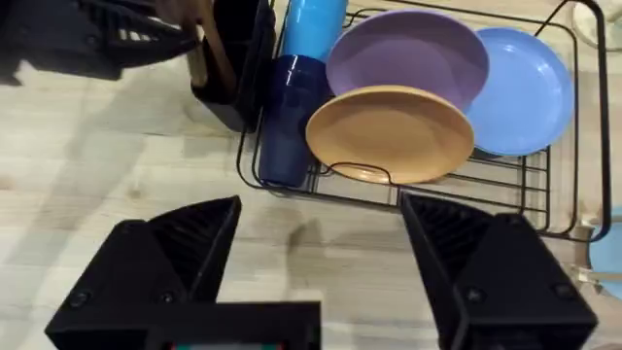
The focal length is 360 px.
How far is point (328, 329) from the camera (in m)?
0.429
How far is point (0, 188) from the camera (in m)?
0.467
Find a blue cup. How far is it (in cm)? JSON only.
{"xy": [291, 107], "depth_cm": 39.8}
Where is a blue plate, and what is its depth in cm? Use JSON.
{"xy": [531, 87], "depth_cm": 47.5}
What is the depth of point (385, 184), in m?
0.450
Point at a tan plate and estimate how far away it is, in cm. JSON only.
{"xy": [395, 131], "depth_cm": 39.0}
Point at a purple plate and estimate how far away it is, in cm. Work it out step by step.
Location: (408, 53)
Edges: (333, 46), (488, 65)
Size in pixels = sqrt((488 - 333)^2 + (65 - 46)^2) = 156 px
Actual size: about 16.1 cm
Depth = focal length * actual size / size in pixels = 360 * 16.1 / 156 = 37.2 cm
